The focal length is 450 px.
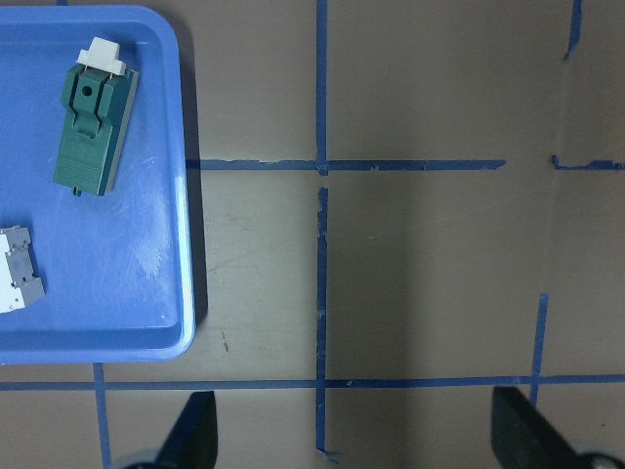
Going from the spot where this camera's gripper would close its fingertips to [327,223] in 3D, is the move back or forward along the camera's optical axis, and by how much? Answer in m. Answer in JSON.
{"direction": "forward", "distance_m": 0.305}

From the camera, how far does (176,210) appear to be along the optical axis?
43.3 centimetres

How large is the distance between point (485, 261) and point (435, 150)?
0.425ft

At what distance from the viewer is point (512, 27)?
433mm

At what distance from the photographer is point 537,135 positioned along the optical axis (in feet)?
1.49

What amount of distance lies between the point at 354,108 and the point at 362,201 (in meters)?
0.09

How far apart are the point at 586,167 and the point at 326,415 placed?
0.38 metres

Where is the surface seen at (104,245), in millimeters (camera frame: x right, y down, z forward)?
(-215, 10, 460)

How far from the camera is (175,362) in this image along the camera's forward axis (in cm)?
49.0

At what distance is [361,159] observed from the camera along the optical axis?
45.4 cm

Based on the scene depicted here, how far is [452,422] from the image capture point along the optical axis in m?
0.52

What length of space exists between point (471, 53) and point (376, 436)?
16.54 inches

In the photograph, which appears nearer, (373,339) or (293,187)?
(293,187)

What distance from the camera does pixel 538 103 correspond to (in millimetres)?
448

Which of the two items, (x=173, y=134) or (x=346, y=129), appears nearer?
(x=173, y=134)

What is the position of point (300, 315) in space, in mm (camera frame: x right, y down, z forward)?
(-16, 84, 484)

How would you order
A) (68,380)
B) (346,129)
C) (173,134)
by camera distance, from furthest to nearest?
(68,380) > (346,129) > (173,134)

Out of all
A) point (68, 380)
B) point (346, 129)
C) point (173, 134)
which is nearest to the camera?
point (173, 134)

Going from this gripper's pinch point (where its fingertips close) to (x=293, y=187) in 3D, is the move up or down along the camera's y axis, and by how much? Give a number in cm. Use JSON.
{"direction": "up", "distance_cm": 10.7}

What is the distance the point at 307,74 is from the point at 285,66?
0.02m

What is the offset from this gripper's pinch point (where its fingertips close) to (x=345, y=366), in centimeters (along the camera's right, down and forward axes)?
(2.1, 8.6, 33.7)

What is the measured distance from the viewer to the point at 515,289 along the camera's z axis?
0.49 metres

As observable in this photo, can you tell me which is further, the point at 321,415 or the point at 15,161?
the point at 321,415

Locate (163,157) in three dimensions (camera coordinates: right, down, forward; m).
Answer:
(-0.149, -0.077, 0.445)

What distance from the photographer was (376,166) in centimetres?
45.6

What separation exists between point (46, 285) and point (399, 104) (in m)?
0.40

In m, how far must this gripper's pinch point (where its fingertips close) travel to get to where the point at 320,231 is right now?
0.31
